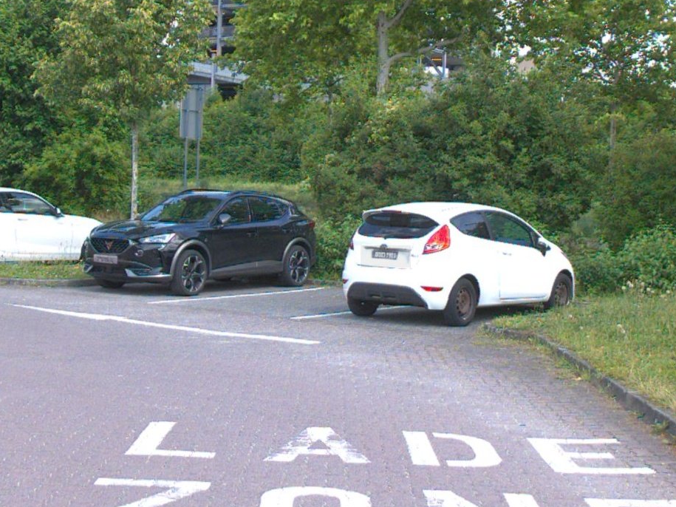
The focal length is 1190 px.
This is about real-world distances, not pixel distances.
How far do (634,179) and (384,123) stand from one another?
573cm

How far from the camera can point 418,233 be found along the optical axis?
14753 mm

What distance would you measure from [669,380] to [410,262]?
559 centimetres

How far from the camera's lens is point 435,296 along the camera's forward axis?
14472mm

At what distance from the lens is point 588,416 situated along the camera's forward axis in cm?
860

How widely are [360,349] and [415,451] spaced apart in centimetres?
488

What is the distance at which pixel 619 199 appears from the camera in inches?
914

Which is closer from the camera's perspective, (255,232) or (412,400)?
(412,400)

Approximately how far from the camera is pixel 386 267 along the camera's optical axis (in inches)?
580

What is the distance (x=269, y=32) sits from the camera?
119ft

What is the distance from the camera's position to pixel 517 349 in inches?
487

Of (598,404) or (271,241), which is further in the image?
(271,241)

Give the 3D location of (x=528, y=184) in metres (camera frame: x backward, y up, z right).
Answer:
(-24.48, 1.36, 3.88)

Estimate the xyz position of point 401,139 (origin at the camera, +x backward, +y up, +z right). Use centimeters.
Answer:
(-2525, 231, 135)

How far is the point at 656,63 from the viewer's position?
5099 centimetres

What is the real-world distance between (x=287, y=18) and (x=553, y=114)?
447 inches

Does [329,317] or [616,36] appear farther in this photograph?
[616,36]

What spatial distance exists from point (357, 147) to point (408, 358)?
15.4m

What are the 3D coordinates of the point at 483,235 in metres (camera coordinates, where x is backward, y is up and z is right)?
(-15.24, 0.22, 1.85)

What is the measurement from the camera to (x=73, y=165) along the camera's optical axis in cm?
3119

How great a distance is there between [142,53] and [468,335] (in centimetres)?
988

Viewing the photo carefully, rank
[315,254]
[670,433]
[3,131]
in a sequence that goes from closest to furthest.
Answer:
[670,433] → [315,254] → [3,131]

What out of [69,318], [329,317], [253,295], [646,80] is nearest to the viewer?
[69,318]
